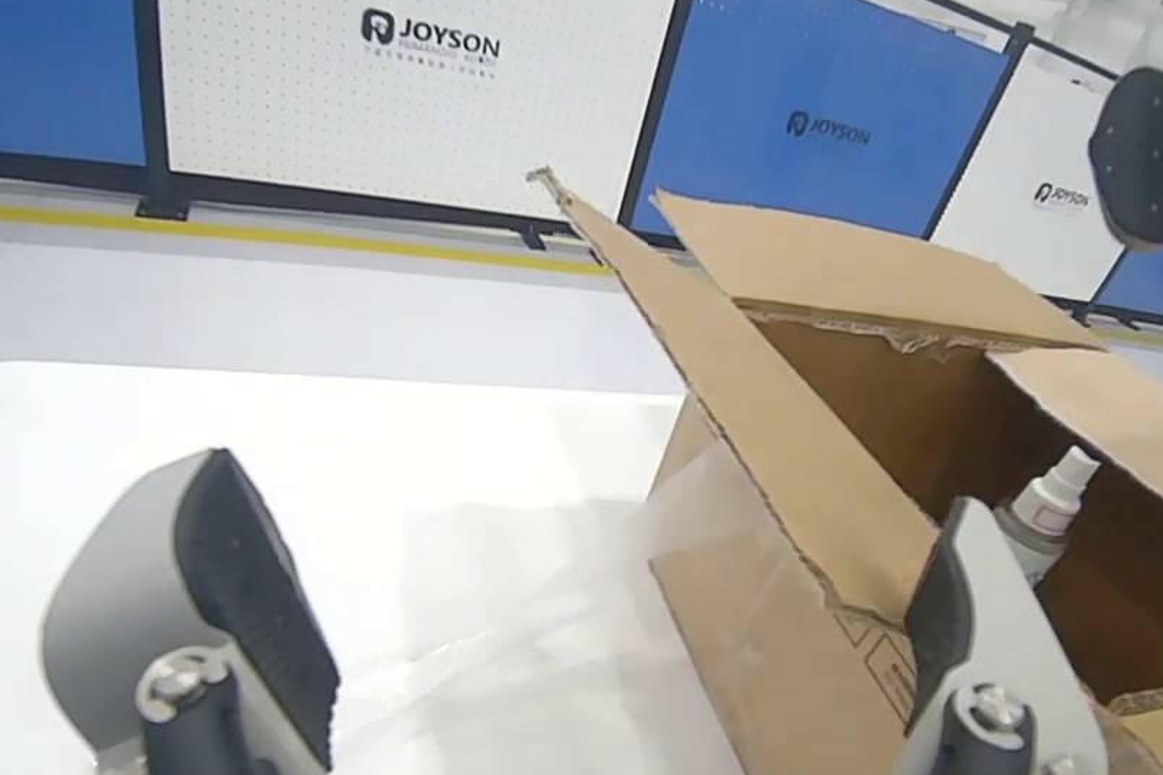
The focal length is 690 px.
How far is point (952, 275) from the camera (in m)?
0.47
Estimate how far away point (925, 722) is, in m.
0.09
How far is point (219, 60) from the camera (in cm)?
184.4
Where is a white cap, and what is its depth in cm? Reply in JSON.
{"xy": [1045, 506], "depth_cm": 34.7}
